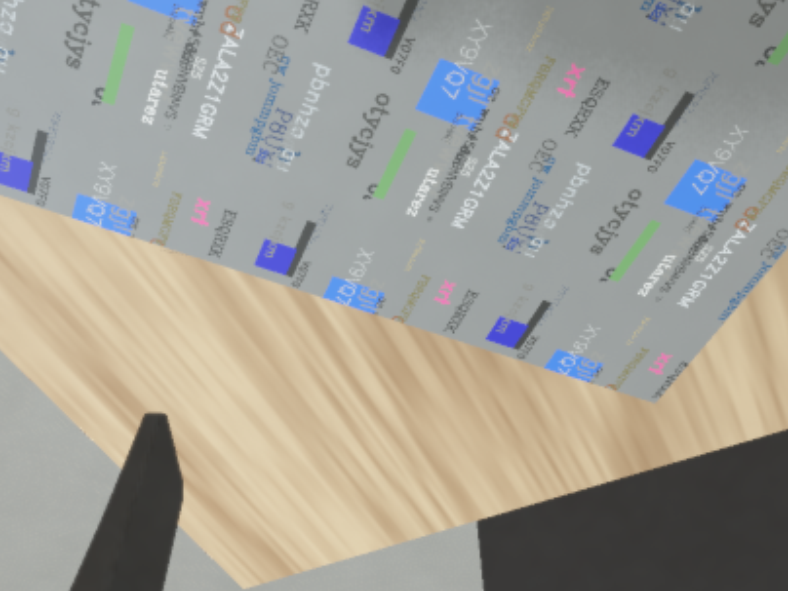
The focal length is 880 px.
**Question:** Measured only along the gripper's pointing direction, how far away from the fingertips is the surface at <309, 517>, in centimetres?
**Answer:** Approx. 13 cm.

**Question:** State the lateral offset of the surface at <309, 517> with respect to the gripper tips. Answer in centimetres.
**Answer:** I'd say 4 cm to the left.

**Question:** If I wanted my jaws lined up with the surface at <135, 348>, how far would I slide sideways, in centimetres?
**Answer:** Best guess: 9 cm to the left.

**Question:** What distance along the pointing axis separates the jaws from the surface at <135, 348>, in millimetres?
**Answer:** Around 131 mm forward.

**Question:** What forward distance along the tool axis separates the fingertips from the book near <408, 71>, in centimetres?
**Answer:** Roughly 11 cm.

